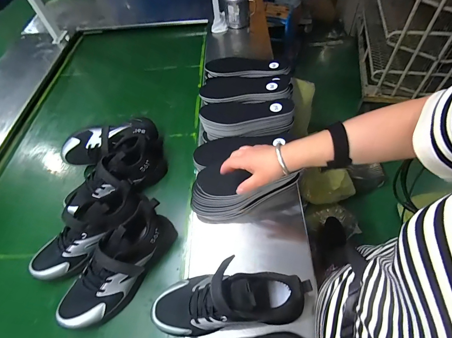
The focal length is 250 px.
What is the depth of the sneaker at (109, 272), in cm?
47.1
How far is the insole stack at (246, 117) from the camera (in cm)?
60.0
